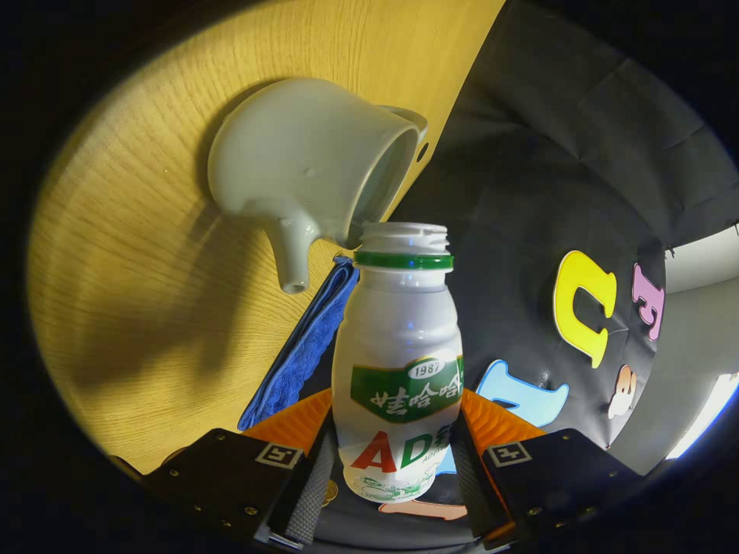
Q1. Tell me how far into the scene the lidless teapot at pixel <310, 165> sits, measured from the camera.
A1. 5.0 cm

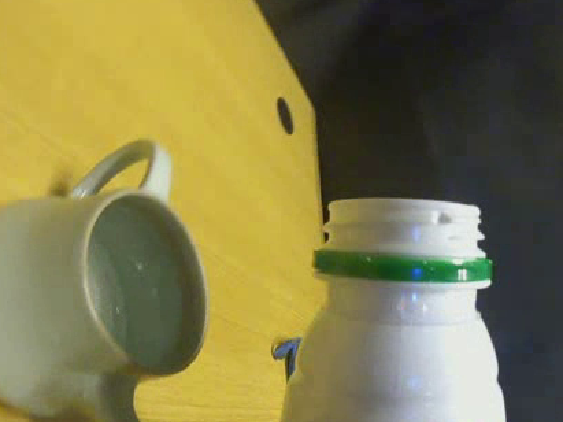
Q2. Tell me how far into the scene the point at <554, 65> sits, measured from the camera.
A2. 51.2 cm

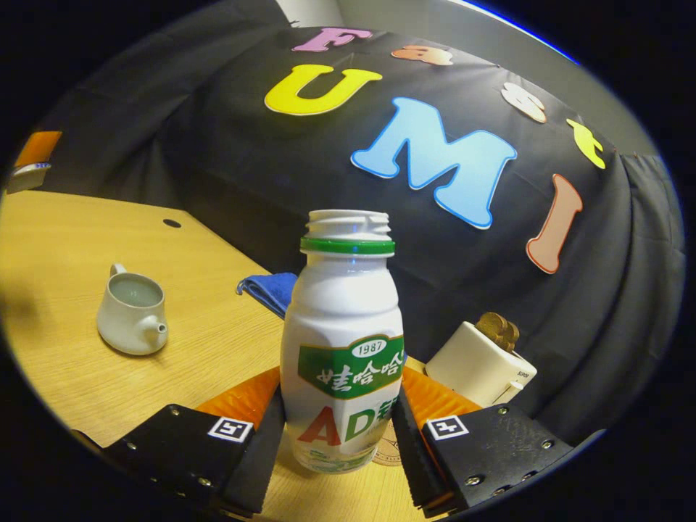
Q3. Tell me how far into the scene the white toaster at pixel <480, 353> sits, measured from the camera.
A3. 30.6 cm

